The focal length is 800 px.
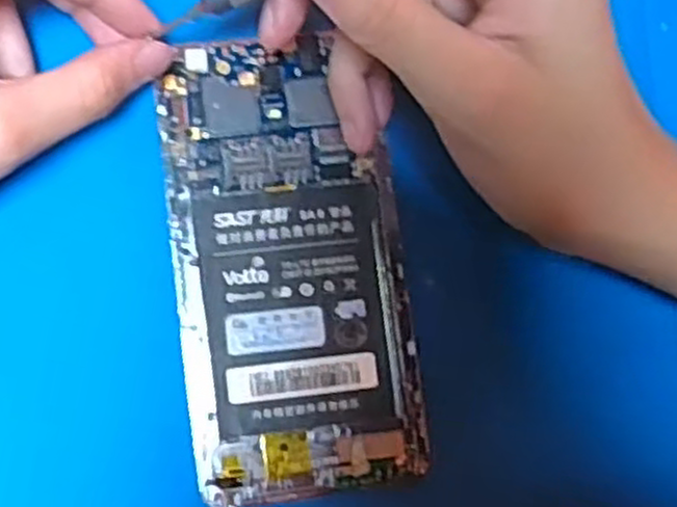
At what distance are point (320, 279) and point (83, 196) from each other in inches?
3.05

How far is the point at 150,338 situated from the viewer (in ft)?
0.776

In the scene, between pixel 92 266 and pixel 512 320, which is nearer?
pixel 92 266

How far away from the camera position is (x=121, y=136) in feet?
0.789

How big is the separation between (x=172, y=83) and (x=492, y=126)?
0.098m

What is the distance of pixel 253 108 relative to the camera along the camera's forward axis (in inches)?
9.66

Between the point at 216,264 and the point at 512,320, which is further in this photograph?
the point at 512,320

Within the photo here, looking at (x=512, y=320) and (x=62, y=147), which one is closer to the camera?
(x=62, y=147)

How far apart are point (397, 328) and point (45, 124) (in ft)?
0.394

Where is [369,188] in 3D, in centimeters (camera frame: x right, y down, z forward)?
(0.8, -2.0, 25.2)

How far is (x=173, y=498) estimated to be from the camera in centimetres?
23.0

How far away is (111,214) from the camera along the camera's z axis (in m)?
0.239

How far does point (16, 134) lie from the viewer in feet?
0.651

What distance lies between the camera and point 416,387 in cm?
24.8

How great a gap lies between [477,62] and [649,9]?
0.393 feet

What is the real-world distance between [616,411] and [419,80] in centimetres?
13.5

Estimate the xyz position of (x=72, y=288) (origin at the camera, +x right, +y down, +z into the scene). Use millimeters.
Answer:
(-83, 11, 237)

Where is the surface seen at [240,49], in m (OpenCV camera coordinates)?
(-0.031, -0.063, 0.246)

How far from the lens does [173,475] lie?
23.1cm

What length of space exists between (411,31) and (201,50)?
0.076 metres

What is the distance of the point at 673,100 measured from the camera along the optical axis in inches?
11.19
